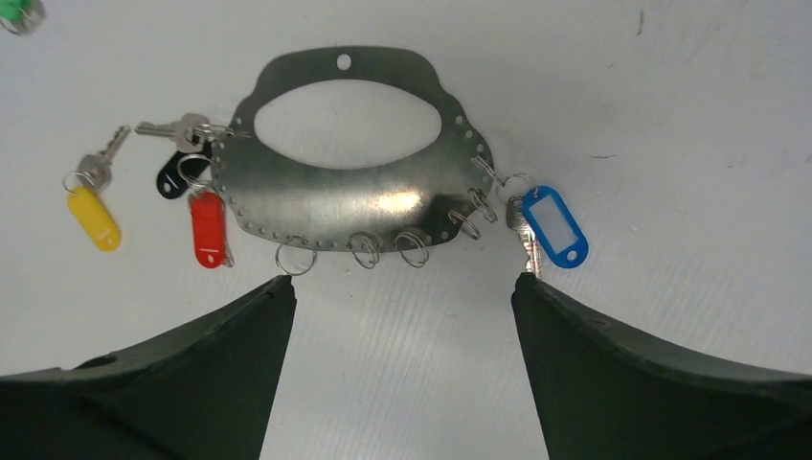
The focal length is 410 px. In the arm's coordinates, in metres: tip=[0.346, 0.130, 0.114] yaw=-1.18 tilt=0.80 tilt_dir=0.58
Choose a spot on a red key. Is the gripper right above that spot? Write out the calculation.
Red key: pixel (204, 203)
Going straight down, the gripper lands at: (436, 248)
Offset right in the image ≈ -0.149 m
Offset up in the image ≈ 0.028 m
Image right, in the arm's axes = (cos(yaw), sin(yaw)) = (cos(-1.18), sin(-1.18)) = (0.381, -0.925)
Image up, in the arm's axes = (-sin(yaw), cos(yaw)) = (0.925, 0.381)
Move = offset right × image right + offset up × image up = -0.149 × (0.381, -0.925) + 0.028 × (0.925, 0.381) = (-0.031, 0.148) m
New position = tip + move = (0.346, 0.130) + (-0.031, 0.148) = (0.315, 0.278) m
Length of the move = √((-0.031)² + 0.148²) = 0.151 m
Lined up (within 0.02 m)? 0.151 ≥ 0.02, so no
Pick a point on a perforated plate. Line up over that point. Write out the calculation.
Perforated plate: pixel (291, 198)
Going straight down, the gripper lands at: (436, 248)
Offset right in the image ≈ -0.090 m
Offset up in the image ≈ 0.031 m
Image right, in the arm's axes = (cos(yaw), sin(yaw)) = (cos(-1.18), sin(-1.18)) = (0.381, -0.925)
Image up, in the arm's axes = (-sin(yaw), cos(yaw)) = (0.925, 0.381)
Move = offset right × image right + offset up × image up = -0.090 × (0.381, -0.925) + 0.031 × (0.925, 0.381) = (-0.006, 0.095) m
New position = tip + move = (0.346, 0.130) + (-0.006, 0.095) = (0.340, 0.225) m
Length of the move = √((-0.006)² + 0.095²) = 0.095 m
Lined up before the move (within 0.02 m)? 0.095 ≥ 0.02, so no
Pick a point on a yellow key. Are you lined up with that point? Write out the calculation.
Yellow key: pixel (85, 206)
Going straight down, the gripper lands at: (436, 248)
Offset right in the image ≈ -0.240 m
Offset up in the image ≈ 0.026 m
Image right, in the arm's axes = (cos(yaw), sin(yaw)) = (cos(-1.18), sin(-1.18)) = (0.381, -0.925)
Image up, in the arm's axes = (-sin(yaw), cos(yaw)) = (0.925, 0.381)
Move = offset right × image right + offset up × image up = -0.240 × (0.381, -0.925) + 0.026 × (0.925, 0.381) = (-0.067, 0.232) m
New position = tip + move = (0.346, 0.130) + (-0.067, 0.232) = (0.279, 0.362) m
Length of the move = √((-0.067)² + 0.232²) = 0.241 m
Lined up (within 0.02 m)? 0.241 ≥ 0.02, so no
